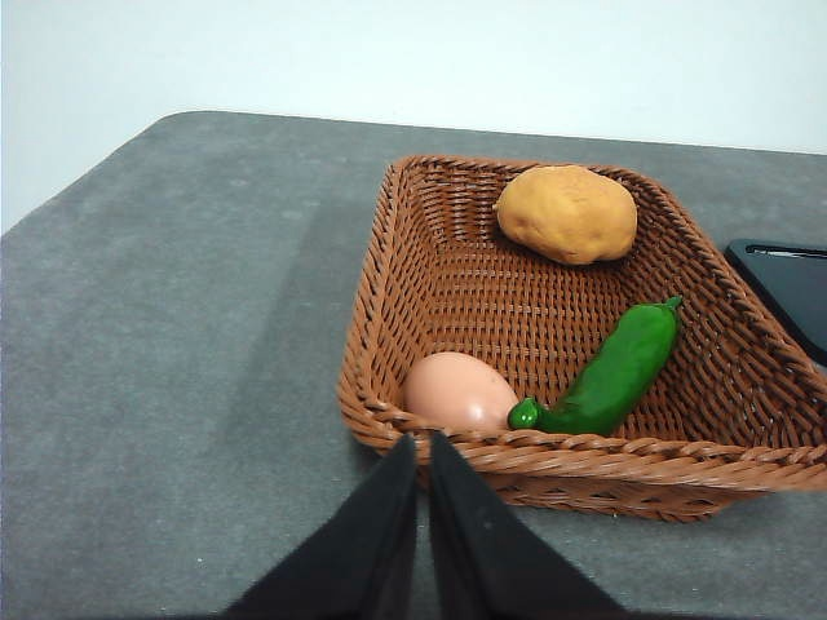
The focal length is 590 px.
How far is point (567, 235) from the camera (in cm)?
38.1
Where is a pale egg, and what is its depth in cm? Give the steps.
Location: (459, 392)
Opposite edges: (410, 372), (508, 414)
Apparent size = √((508 − 410)² + (414 − 372)²) = 107 px
True size ≈ 4.7 cm
Depth = focal length × true size / apparent size = 590 × 4.7 / 107 = 25.9 cm
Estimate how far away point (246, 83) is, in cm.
68.5
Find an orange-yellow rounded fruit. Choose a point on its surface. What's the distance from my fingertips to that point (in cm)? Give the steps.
Where the fingertips would meet: at (428, 451), depth ≈ 12.3 cm
Orange-yellow rounded fruit: at (565, 212), depth ≈ 37.5 cm
Forward = object depth − fingertip depth = 37.5 − 12.3 = 25.2 cm
Right of the fingertips ≈ 9.0 cm
Down from the fingertips ≈ -9.3 cm
Distance = √(forward² + right² + down²) = √(25.2² + 9.0² + (-9.3)²) = 28.3 cm
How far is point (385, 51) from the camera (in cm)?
66.8
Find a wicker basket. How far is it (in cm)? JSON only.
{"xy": [389, 257], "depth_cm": 30.7}
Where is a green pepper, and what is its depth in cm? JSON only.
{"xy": [609, 375], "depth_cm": 27.2}
